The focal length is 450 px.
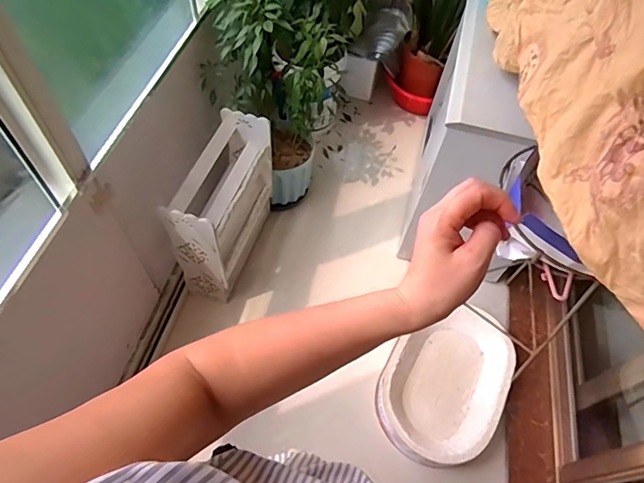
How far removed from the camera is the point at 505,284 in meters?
1.72

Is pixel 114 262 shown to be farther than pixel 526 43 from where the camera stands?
Yes

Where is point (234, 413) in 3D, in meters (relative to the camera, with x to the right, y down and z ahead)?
(-0.075, 0.149, 0.384)

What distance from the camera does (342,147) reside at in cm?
212.3

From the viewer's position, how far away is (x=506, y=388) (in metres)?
1.44

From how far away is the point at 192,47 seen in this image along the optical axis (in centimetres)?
136.5

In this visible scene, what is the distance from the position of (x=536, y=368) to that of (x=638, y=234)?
1128mm

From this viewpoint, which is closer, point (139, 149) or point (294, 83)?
point (139, 149)

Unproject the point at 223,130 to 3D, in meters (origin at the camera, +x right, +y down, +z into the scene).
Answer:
(-0.314, -0.353, 1.440)

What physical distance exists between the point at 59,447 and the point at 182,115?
1324mm

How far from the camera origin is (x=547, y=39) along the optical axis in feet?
2.68

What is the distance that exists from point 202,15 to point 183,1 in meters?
0.07

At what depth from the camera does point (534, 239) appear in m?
0.96

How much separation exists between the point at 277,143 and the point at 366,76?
1.987 ft

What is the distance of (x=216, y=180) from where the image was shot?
144.9 cm

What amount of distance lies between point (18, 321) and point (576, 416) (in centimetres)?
171.6

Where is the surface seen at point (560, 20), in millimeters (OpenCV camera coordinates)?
(413, -382, 797)

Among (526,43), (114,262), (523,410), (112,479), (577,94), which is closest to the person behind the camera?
(112,479)

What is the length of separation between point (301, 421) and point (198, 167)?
848 millimetres

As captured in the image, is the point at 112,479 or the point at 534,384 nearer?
the point at 112,479

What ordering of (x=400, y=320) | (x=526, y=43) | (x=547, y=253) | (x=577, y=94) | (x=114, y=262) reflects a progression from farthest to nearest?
(x=114, y=262), (x=547, y=253), (x=526, y=43), (x=577, y=94), (x=400, y=320)

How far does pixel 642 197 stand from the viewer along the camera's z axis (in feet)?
2.06

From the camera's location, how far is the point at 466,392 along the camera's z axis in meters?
1.48
